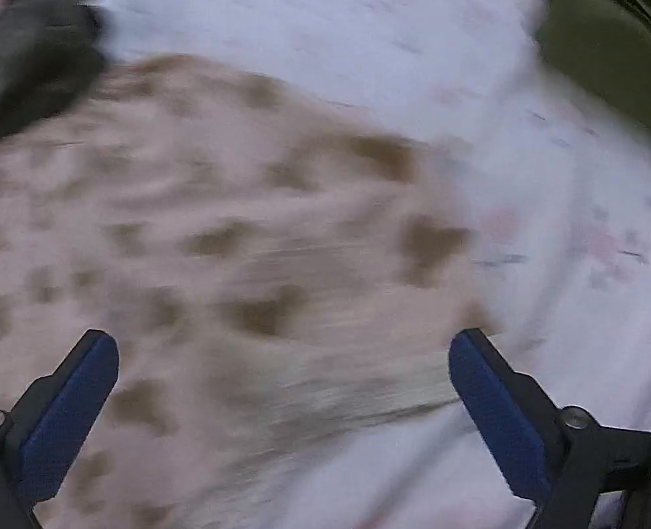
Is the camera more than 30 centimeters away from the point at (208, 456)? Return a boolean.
false
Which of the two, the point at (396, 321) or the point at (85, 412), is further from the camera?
My answer is the point at (396, 321).
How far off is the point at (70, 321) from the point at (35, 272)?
Best guess: 7.2 centimeters.
